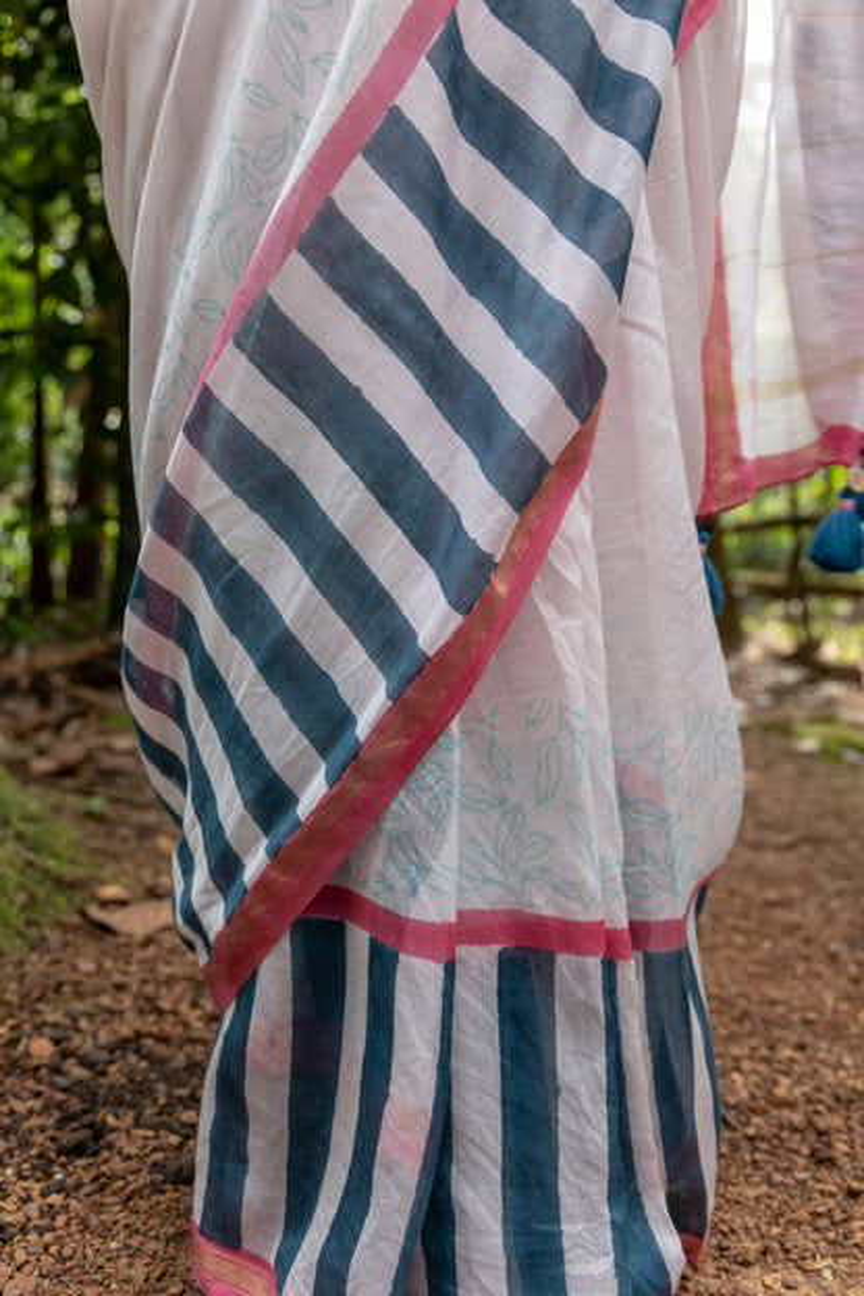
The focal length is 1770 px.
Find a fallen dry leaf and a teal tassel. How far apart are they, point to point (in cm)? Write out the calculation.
Fallen dry leaf: pixel (131, 916), depth ≈ 187.3 cm
Teal tassel: pixel (711, 574), depth ≈ 140.1 cm
Offset across the image ≈ 63.8 cm
Depth offset = 187.3 - 140.1 = 47.2 cm
Straight-line distance = √(offset across the image² + depth offset²) = √(63.8² + 47.2²) = 79.4 cm
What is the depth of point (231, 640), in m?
1.240
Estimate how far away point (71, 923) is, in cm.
185.3
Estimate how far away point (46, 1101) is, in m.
1.504
